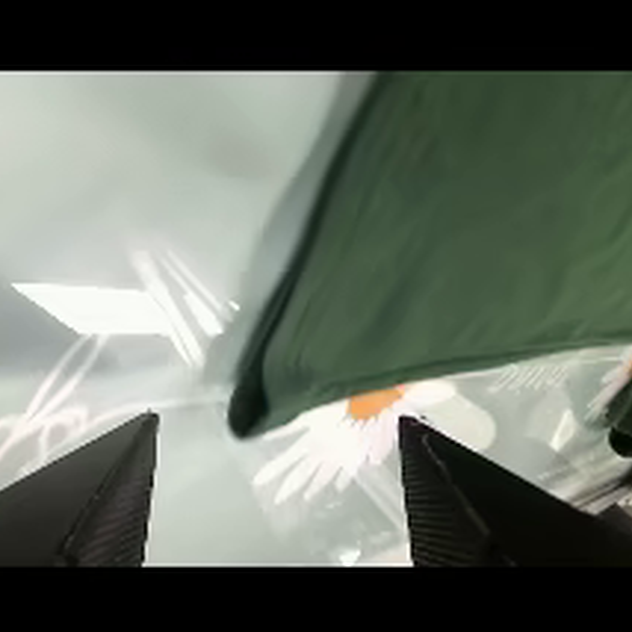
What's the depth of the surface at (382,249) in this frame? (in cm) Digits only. 21.6
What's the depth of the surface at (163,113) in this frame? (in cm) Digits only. 14.0
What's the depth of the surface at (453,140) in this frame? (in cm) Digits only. 20.5
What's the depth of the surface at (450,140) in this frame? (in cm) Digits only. 20.5
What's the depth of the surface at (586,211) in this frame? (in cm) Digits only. 29.0
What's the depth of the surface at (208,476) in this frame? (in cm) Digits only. 23.3
